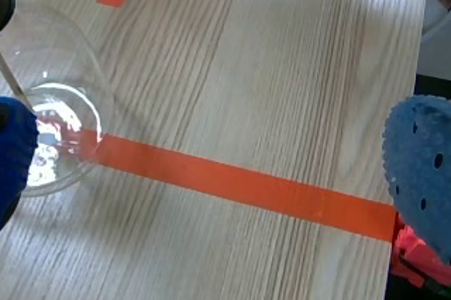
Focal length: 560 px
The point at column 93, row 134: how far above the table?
1.6 cm.
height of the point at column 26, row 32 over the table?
9.7 cm.
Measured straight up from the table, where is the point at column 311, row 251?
0.0 cm.
